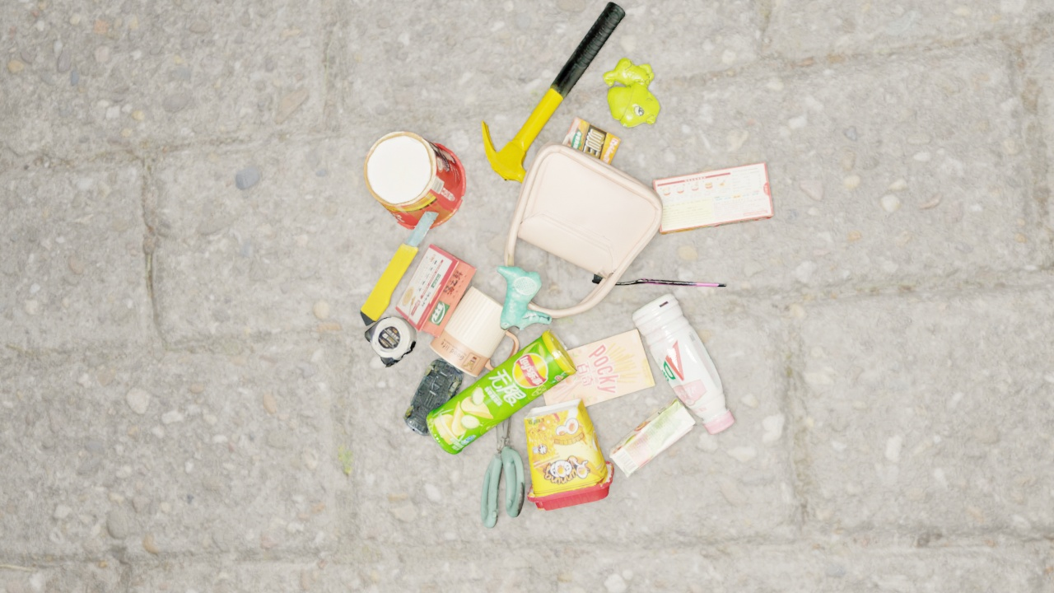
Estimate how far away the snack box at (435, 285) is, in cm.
107.8
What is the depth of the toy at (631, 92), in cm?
109.5
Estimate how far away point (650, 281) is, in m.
1.069
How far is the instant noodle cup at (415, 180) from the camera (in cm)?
110.6
